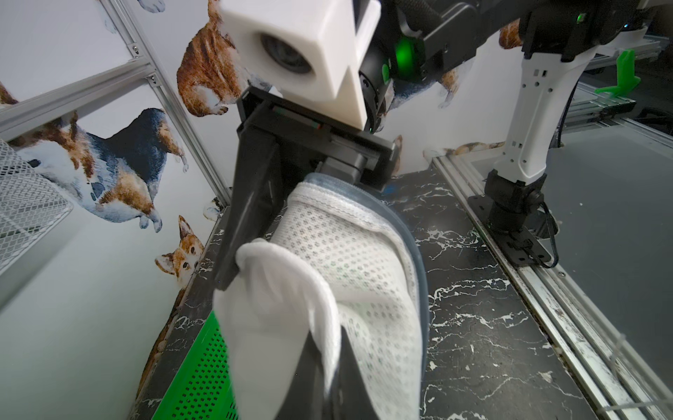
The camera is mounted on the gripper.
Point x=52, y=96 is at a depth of 0.38 metres.
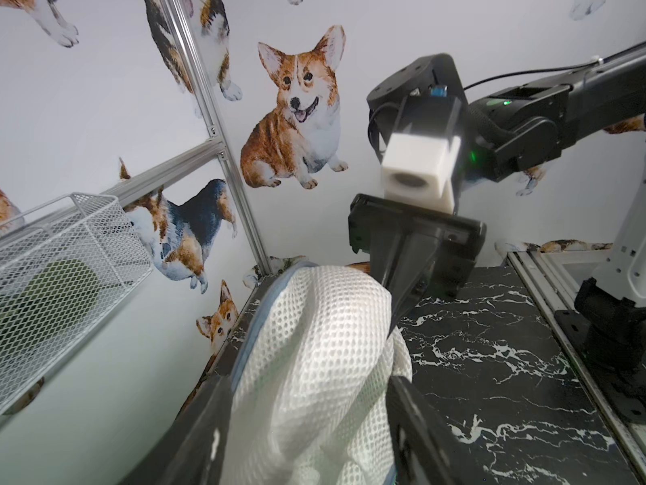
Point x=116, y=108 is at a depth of 0.48 metres.
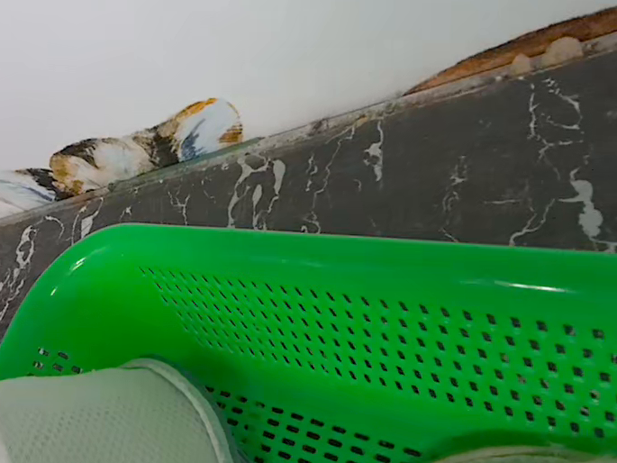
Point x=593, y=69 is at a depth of 0.37 metres.
